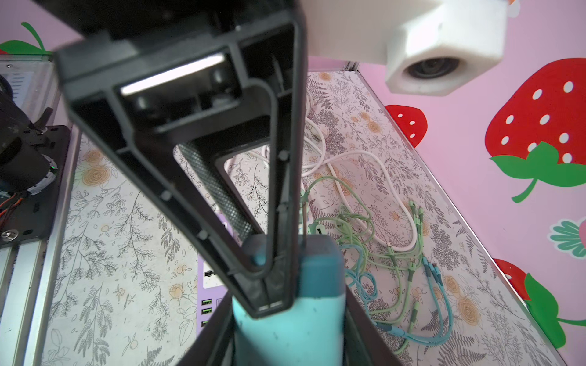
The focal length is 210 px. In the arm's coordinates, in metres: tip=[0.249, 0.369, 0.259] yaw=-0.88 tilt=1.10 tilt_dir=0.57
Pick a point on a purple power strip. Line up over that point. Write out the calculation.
Purple power strip: pixel (212, 291)
Spot straight below the gripper: (252, 323)
Gap right in the picture ≈ -0.058 m
Gap up in the picture ≈ 0.031 m
Picture right, in the arm's axes = (cos(yaw), sin(yaw)) = (cos(-0.88), sin(-0.88)) = (0.637, -0.771)
Picture up, in the arm's axes = (-sin(yaw), cos(yaw)) = (0.771, 0.637)
Move = gap right × picture right + gap up × picture up = -0.058 × (0.637, -0.771) + 0.031 × (0.771, 0.637) = (-0.013, 0.064) m
New position = tip + move = (0.249, 0.369) + (-0.013, 0.064) = (0.236, 0.433) m
Length of the move = √((-0.013)² + 0.064²) = 0.065 m
Lined up before moving (within 0.02 m)? 0.065 ≥ 0.02, so no
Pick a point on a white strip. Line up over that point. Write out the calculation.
White strip: pixel (212, 60)
Spot straight below the gripper: (252, 323)
Gap right in the picture ≈ -0.036 m
Gap up in the picture ≈ 0.033 m
Picture right, in the arm's axes = (cos(yaw), sin(yaw)) = (cos(-0.88), sin(-0.88)) = (0.637, -0.771)
Picture up, in the arm's axes = (-sin(yaw), cos(yaw)) = (0.771, 0.637)
Move = gap right × picture right + gap up × picture up = -0.036 × (0.637, -0.771) + 0.033 × (0.771, 0.637) = (0.003, 0.049) m
New position = tip + move = (0.249, 0.369) + (0.003, 0.049) = (0.252, 0.418) m
Length of the move = √(0.003² + 0.049²) = 0.049 m
Lined up before moving (within 0.02 m)? 0.049 ≥ 0.02, so no
